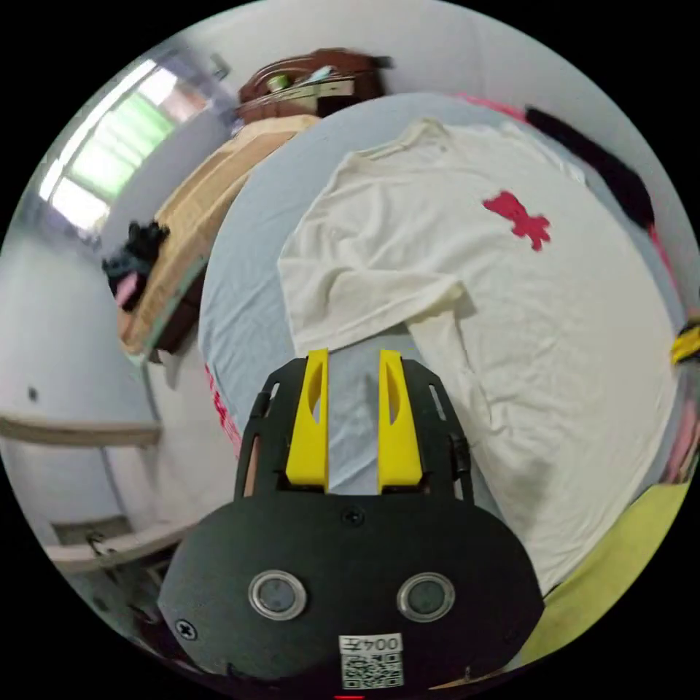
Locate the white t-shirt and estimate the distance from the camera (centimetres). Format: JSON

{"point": [525, 329], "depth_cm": 20}

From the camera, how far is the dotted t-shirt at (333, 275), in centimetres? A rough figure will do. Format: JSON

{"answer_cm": null}

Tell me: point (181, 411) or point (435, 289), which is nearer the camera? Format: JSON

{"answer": "point (435, 289)"}

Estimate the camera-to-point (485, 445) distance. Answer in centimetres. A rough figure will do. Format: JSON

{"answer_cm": 19}

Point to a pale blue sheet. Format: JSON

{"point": [255, 292]}

